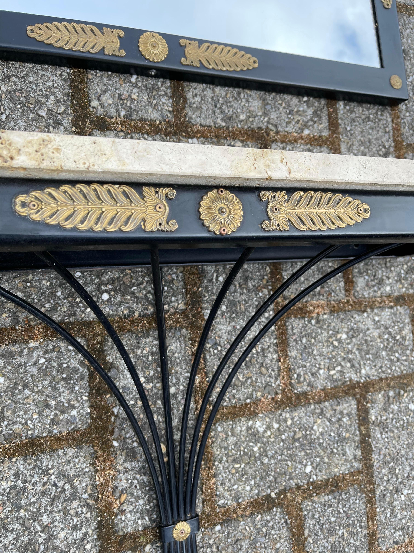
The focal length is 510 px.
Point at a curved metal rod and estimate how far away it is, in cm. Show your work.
Pixel: (164, 374)
Edges: (155, 246), (177, 520)
Size in pixels = √((177 − 155)² + (520 − 246)²) = 275 px
Actual size ≈ 36.0 cm
Depth = focal length × actual size ÷ size in pixels = 510 × 36.0 ÷ 275 = 66.8 cm
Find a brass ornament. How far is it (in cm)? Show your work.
Pixel: (99, 208)
Edges: (14, 204), (167, 210)
Size in pixels = √((167 − 14)² + (210 − 204)²) = 153 px
Actual size ≈ 14.6 cm
Depth = focal length × actual size ÷ size in pixels = 510 × 14.6 ÷ 153 = 48.7 cm
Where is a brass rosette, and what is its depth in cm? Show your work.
Pixel: (221, 212)
Edges: (210, 192), (232, 231)
Size in pixels = √((232 − 210)² + (231 − 192)²) = 45 px
Actual size ≈ 4.6 cm
Depth = focal length × actual size ÷ size in pixels = 510 × 4.6 ÷ 45 = 52.1 cm
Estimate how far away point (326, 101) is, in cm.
89.7
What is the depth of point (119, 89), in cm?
79.5
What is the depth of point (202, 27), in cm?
80.1
